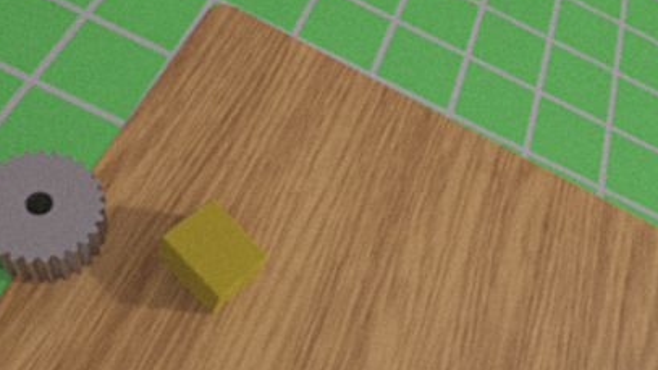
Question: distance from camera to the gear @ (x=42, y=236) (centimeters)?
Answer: The gear @ (x=42, y=236) sits about 19.7 centimeters away.

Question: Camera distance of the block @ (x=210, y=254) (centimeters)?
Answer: 21.6 centimeters, roughly.

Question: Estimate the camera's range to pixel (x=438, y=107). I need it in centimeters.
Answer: Pixel (x=438, y=107) sits about 32.0 centimeters away.

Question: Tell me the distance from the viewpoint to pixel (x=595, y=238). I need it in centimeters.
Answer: Around 30.9 centimeters.

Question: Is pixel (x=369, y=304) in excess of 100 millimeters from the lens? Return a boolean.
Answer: True

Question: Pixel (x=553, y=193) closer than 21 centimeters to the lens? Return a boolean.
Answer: False

